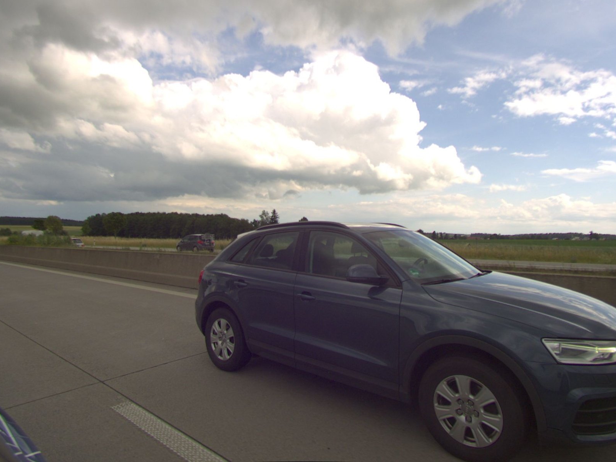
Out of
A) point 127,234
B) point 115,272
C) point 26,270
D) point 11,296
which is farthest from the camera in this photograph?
point 26,270

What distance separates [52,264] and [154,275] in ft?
31.3

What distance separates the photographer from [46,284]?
39.3ft

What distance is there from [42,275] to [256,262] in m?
13.8

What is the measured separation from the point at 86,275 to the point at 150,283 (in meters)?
4.54

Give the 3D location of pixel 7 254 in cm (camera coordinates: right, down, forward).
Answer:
(-1910, 142, 2397)

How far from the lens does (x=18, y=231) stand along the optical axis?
26.5m

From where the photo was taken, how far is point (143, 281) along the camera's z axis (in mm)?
12105

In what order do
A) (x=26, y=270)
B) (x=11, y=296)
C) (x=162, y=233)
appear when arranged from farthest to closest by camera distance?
(x=26, y=270), (x=11, y=296), (x=162, y=233)

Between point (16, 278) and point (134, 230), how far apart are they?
11.0 meters

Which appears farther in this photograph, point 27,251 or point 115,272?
point 27,251

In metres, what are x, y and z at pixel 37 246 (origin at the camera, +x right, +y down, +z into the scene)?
(-14.97, 0.86, 20.85)

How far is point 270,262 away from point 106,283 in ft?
29.3

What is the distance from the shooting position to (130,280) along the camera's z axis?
496 inches

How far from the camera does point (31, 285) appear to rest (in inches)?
456

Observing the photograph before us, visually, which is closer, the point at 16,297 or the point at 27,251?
the point at 16,297

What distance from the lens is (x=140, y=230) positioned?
5.85 m

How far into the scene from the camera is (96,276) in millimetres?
14189

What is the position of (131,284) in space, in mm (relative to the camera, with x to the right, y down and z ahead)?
(-5420, 1576, 11534)

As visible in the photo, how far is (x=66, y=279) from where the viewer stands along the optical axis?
1318cm

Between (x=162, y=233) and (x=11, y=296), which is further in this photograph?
(x=11, y=296)

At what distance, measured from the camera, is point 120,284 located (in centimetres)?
1171

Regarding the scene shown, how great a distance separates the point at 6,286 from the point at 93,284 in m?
2.50
